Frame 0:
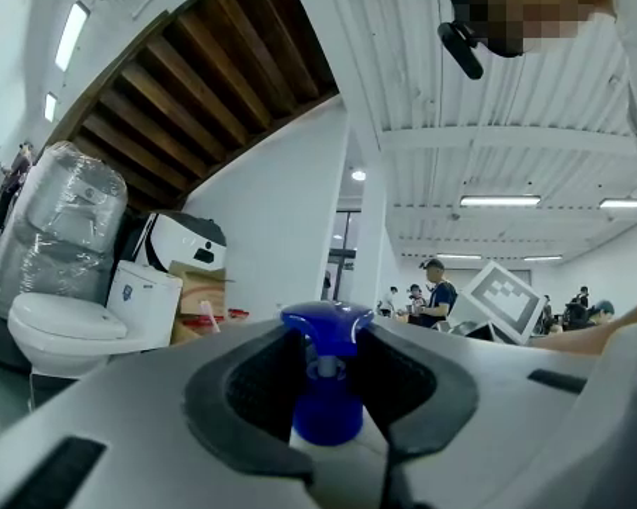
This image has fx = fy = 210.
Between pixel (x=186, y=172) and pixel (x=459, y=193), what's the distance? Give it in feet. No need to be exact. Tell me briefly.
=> Straight-line distance, pixel (x=186, y=172) to pixel (x=459, y=193): 12 ft.
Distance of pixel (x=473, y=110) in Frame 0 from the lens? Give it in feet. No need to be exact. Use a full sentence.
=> The distance between the lens and pixel (x=473, y=110) in Frame 0 is 5 ft.
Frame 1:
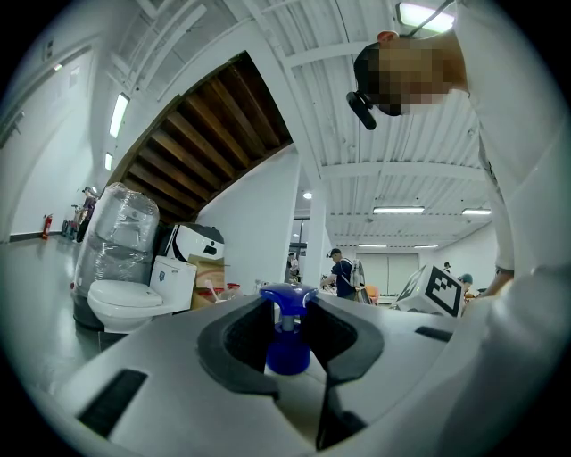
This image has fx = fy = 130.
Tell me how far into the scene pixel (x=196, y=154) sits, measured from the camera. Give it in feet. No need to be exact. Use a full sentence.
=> Relative to the camera, pixel (x=196, y=154) sits at a depth of 5 ft.
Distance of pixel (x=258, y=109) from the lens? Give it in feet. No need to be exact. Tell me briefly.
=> Pixel (x=258, y=109) is at a depth of 4 ft.
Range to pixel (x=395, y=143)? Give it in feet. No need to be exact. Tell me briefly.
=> The distance between the lens and pixel (x=395, y=143) is 5 ft.
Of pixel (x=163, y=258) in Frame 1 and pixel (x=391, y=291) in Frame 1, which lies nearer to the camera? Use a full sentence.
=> Of pixel (x=163, y=258) in Frame 1 and pixel (x=391, y=291) in Frame 1, the lower depth value goes to pixel (x=163, y=258) in Frame 1.
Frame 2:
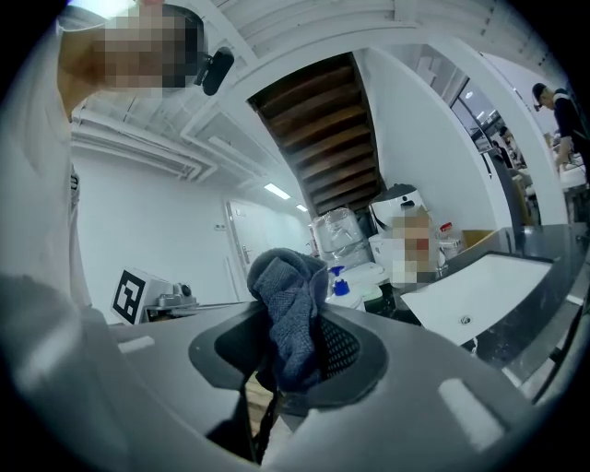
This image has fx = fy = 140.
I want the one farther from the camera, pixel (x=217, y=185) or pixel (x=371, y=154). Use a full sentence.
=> Of pixel (x=217, y=185) and pixel (x=371, y=154), the one sitting further away is pixel (x=217, y=185).
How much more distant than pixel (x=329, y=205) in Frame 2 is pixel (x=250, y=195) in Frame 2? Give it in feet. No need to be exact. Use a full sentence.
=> The extra depth of pixel (x=250, y=195) in Frame 2 over pixel (x=329, y=205) in Frame 2 is 2 ft.
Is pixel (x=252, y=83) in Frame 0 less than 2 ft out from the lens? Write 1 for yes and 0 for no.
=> 0
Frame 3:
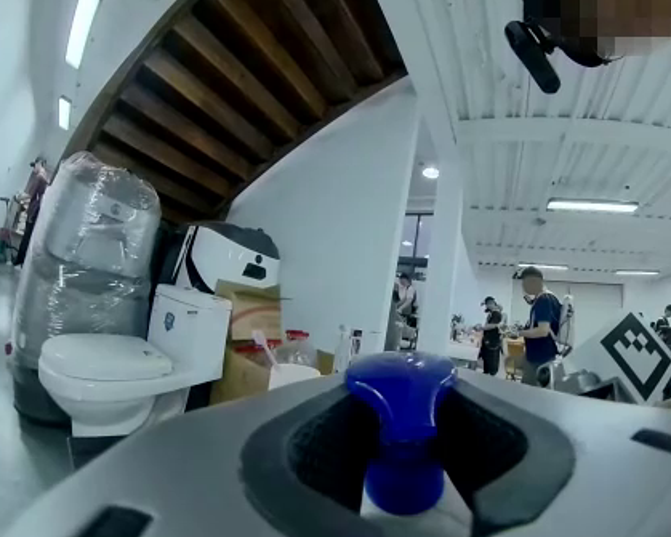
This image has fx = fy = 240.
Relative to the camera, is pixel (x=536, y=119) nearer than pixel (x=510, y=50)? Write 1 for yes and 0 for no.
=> 0
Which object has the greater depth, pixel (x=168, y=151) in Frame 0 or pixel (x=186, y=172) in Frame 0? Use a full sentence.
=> Seen from the camera, of pixel (x=168, y=151) in Frame 0 and pixel (x=186, y=172) in Frame 0 the further one is pixel (x=186, y=172) in Frame 0.
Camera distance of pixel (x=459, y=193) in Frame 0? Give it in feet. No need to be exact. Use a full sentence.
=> The estimated depth of pixel (x=459, y=193) in Frame 0 from the camera is 9 ft.
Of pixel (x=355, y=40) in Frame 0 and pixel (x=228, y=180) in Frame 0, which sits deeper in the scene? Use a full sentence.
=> Looking at pixel (x=355, y=40) in Frame 0 and pixel (x=228, y=180) in Frame 0, the one further back is pixel (x=228, y=180) in Frame 0.
